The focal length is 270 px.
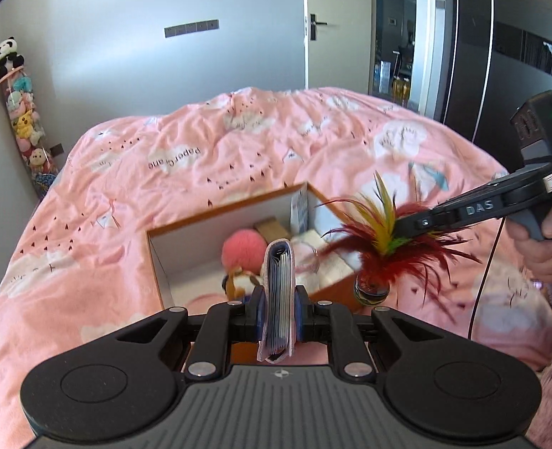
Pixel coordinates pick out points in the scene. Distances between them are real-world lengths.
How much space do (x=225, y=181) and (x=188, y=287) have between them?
29.2 cm

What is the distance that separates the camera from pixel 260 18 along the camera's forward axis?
1.711m

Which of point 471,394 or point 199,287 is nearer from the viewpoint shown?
point 471,394

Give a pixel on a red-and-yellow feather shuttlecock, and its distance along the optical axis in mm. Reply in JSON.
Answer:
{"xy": [379, 251], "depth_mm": 228}

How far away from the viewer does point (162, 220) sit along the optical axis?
539mm

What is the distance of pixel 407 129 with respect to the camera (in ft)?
2.404

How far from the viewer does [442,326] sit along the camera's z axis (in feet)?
0.955

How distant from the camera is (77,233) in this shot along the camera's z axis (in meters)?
0.547

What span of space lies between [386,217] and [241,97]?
109.8 cm

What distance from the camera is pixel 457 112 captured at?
1659 millimetres

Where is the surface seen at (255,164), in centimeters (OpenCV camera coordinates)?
(-5.7, -16.3, 71.2)

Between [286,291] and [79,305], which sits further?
[79,305]

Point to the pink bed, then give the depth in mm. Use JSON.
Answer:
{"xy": [173, 190], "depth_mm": 637}

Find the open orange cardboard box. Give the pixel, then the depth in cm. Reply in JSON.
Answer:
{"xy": [337, 292], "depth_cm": 32.0}

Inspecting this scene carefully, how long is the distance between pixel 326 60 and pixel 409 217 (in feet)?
7.990

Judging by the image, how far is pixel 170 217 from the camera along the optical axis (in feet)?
1.775

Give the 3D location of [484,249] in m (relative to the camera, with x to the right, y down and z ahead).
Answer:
(0.349, 0.040, 0.344)

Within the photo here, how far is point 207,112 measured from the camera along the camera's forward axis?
0.927 m

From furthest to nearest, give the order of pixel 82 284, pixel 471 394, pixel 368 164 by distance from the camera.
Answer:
1. pixel 368 164
2. pixel 82 284
3. pixel 471 394

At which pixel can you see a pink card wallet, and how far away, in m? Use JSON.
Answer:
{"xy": [279, 293], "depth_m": 0.133}

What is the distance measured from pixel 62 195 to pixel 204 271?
1.885ft
